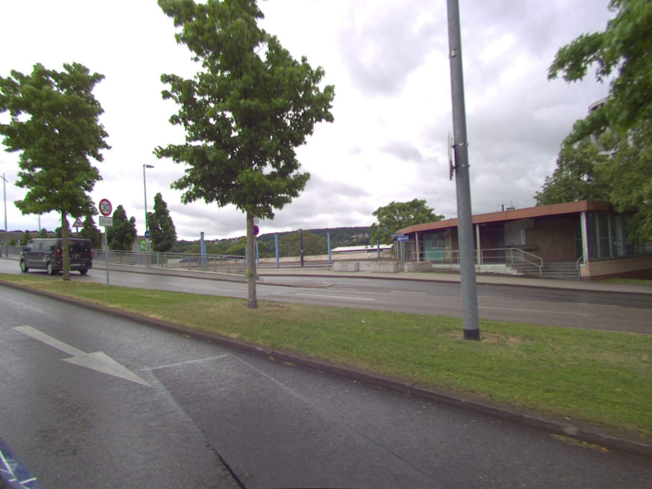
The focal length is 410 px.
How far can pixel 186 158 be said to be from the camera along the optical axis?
7648mm

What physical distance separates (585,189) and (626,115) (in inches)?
1259

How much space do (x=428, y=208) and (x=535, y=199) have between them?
93.5 ft

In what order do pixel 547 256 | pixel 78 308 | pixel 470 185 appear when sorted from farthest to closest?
pixel 547 256, pixel 78 308, pixel 470 185

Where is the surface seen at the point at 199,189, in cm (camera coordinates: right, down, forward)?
(-277, -117, 885)

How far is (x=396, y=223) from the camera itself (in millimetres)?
58878

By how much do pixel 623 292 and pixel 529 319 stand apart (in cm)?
954

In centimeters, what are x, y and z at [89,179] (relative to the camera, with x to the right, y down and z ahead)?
(-825, -219, 1401)

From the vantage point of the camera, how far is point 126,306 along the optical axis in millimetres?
9045

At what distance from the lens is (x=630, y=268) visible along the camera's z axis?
853 inches

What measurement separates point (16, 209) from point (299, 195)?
1163 centimetres

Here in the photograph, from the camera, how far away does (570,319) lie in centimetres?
1009

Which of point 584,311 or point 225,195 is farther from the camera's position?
point 584,311

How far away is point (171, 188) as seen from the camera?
26.7 feet

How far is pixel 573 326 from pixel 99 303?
35.5 ft

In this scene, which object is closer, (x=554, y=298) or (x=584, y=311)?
(x=584, y=311)

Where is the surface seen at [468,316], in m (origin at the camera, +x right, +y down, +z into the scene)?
(3.58, 1.77, 10.33)

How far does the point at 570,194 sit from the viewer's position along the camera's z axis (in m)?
31.8

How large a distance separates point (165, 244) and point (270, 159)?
2095cm

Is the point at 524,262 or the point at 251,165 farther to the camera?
the point at 524,262

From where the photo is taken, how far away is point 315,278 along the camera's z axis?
26.6 meters

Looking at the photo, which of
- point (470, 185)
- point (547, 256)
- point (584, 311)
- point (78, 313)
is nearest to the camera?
point (470, 185)

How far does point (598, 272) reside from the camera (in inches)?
792
